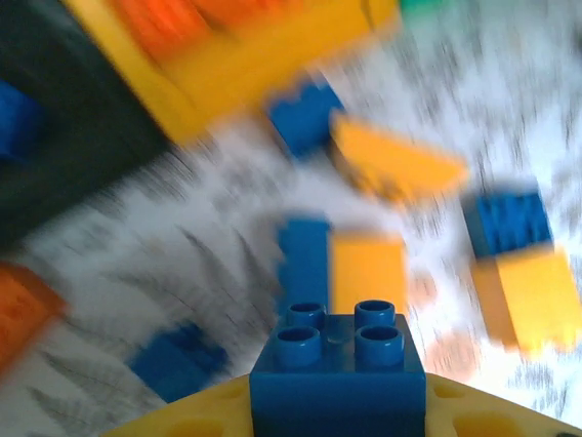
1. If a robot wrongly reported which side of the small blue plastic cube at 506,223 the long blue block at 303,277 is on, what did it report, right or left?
right
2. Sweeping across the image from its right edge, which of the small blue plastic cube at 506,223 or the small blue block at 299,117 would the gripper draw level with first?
the small blue plastic cube
